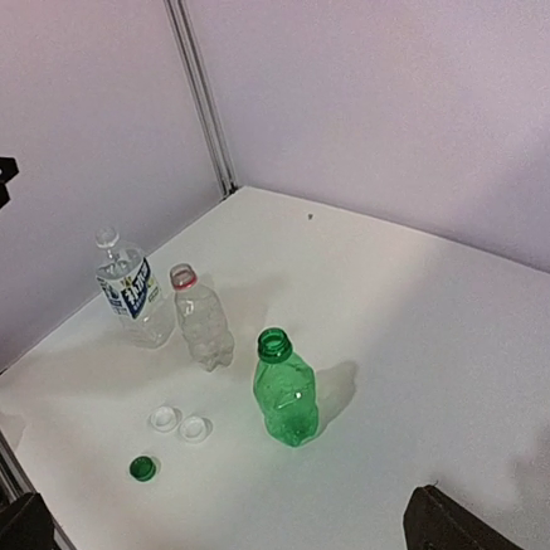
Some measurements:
### In a left-to-right scan of the image, is the green cap at 141,468 met after or before the midpoint?
before

### If the green cap at 141,468 were pushed sideways toward the image's nearest edge, would it go left or right?
left

